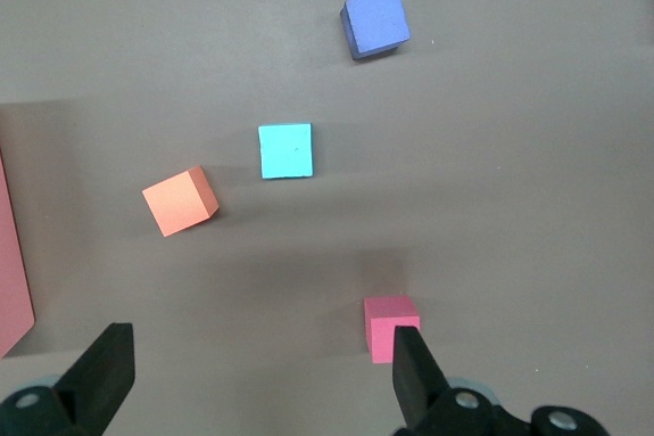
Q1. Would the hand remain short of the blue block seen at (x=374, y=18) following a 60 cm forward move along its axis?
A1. No.

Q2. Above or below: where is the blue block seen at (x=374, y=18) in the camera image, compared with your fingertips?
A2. Above.

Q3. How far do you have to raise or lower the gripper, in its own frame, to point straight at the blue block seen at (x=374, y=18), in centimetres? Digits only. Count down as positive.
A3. -20

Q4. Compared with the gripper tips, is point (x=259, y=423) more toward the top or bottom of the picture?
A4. Bottom.

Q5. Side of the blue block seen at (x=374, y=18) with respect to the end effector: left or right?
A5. right

